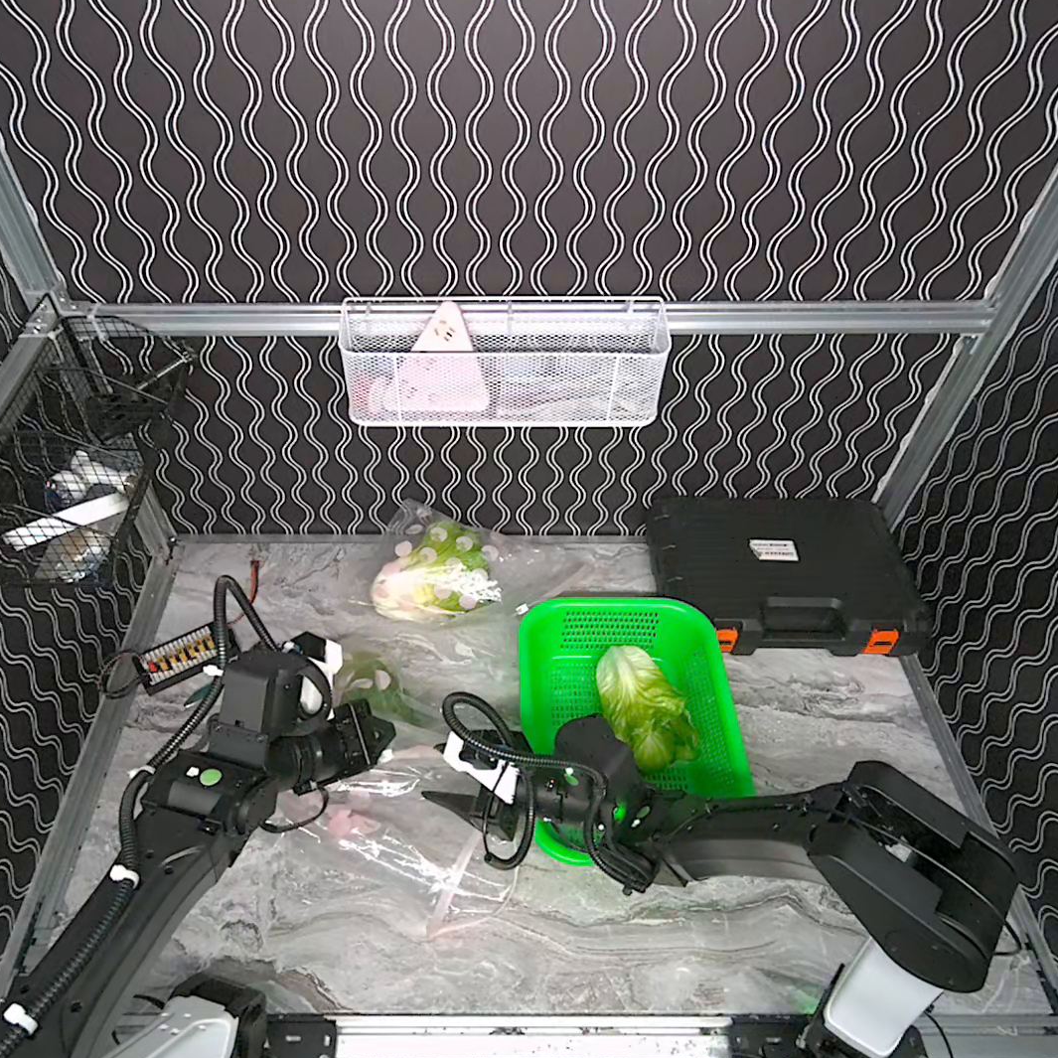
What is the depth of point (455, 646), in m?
1.09
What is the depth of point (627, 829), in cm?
69.6
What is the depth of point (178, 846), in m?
0.51
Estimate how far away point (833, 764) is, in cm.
96.4
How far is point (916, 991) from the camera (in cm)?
53.1
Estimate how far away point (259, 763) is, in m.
0.60
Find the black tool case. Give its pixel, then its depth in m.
(773, 575), 1.104 m
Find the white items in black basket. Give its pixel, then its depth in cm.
(85, 501), 76.5 cm
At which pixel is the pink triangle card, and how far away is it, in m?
(442, 373), 0.881 m
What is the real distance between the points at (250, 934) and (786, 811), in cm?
60.7
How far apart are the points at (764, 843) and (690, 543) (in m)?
0.66
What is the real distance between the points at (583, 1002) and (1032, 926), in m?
0.57
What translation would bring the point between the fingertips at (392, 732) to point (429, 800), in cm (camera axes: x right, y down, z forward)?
4.0, 7.1, -0.5
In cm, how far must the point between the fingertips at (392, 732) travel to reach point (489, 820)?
14.2
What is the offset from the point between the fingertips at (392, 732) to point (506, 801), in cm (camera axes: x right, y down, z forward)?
11.9, 5.9, -6.1
